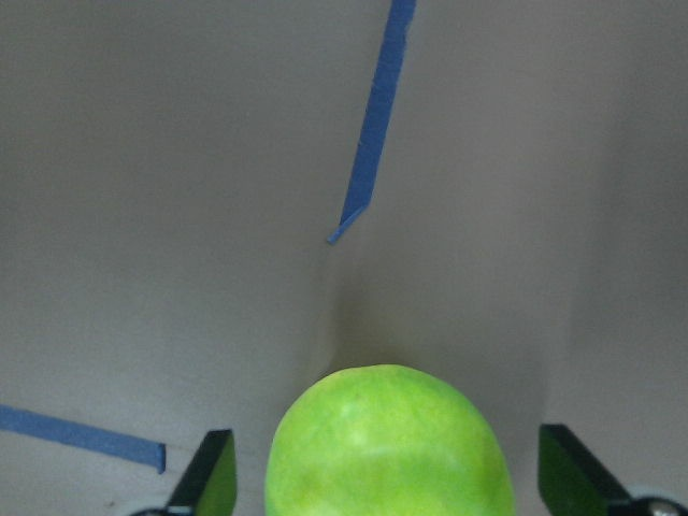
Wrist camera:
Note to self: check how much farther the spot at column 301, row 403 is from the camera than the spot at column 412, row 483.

2.5 cm, approximately.

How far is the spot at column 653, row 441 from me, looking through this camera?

Around 19.7 cm.

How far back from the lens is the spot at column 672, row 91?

It's 19.4 cm away.

